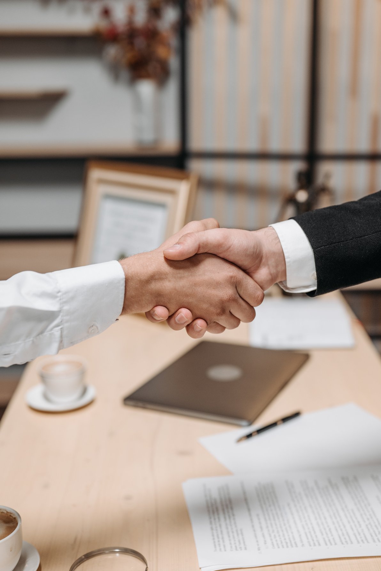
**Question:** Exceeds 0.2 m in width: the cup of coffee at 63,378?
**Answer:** No

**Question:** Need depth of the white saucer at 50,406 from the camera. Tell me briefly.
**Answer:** Somewhere near 1.45 m.

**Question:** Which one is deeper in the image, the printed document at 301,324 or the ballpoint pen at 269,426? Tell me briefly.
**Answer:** The printed document is the more distant one.

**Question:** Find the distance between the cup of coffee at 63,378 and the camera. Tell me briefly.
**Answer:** Estimated at 1.44 m.

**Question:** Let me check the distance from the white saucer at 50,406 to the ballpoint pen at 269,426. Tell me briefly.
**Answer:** About 0.37 m.

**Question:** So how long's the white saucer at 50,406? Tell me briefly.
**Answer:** Maybe 0.11 m.

